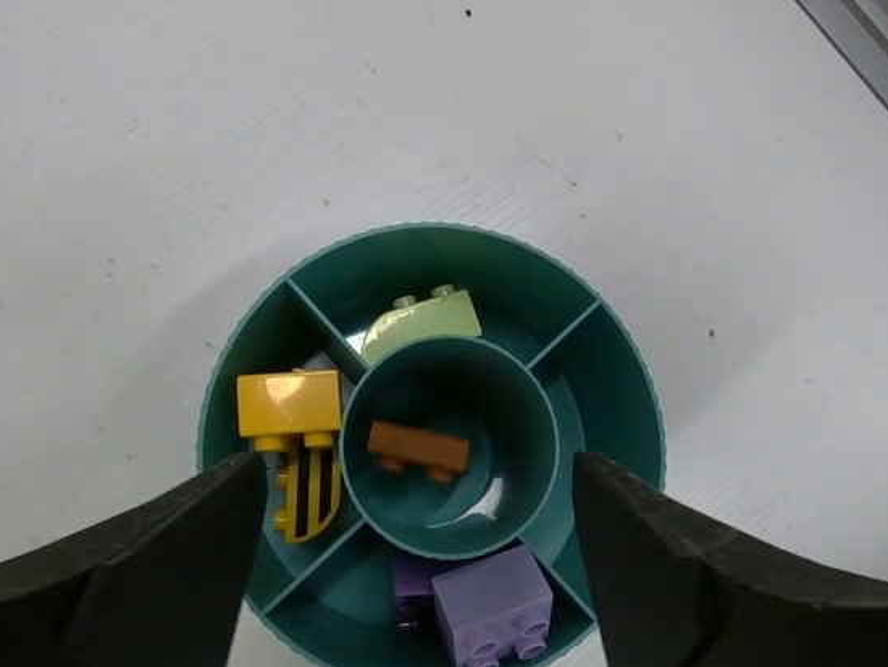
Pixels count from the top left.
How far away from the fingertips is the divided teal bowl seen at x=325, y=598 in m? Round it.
Approx. 0.13 meters.
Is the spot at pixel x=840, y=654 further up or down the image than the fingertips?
Down.
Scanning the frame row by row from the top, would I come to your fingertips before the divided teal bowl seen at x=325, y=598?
Yes.
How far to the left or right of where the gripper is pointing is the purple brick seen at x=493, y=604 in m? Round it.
Right by 0.02 meters.
